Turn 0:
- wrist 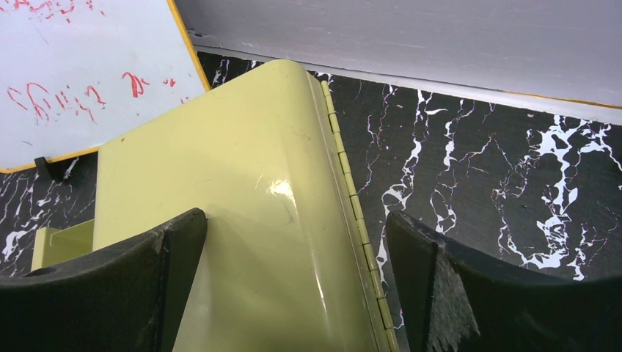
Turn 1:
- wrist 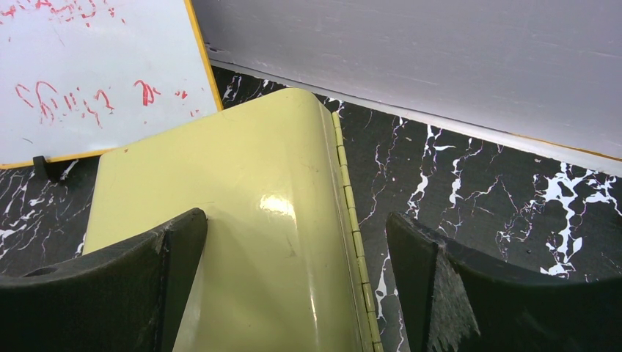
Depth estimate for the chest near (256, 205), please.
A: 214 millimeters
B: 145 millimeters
B: 145 millimeters
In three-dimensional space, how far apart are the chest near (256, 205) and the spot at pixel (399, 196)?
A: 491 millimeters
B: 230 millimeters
B: 230 millimeters
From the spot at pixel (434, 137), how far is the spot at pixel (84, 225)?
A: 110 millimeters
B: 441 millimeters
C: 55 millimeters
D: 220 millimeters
B: 441 millimeters
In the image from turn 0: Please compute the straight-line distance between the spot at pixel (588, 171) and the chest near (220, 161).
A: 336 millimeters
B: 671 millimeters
A: 336 millimeters
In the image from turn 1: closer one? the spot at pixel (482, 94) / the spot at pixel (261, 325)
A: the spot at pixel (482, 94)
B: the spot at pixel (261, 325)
B: the spot at pixel (261, 325)
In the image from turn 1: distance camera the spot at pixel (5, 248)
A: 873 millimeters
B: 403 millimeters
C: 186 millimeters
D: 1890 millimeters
B: 403 millimeters
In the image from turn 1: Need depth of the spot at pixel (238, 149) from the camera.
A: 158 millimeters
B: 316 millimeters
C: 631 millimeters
A: 158 millimeters
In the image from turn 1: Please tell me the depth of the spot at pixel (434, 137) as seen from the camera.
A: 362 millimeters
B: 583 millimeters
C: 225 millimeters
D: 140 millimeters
A: 362 millimeters
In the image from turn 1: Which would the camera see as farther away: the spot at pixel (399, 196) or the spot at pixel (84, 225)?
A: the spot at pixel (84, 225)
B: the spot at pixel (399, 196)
A: the spot at pixel (84, 225)
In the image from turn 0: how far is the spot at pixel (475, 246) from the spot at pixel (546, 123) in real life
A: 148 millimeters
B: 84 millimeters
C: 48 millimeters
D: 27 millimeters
A: 148 millimeters
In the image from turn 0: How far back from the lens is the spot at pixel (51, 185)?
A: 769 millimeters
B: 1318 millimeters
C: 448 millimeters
C: 448 millimeters
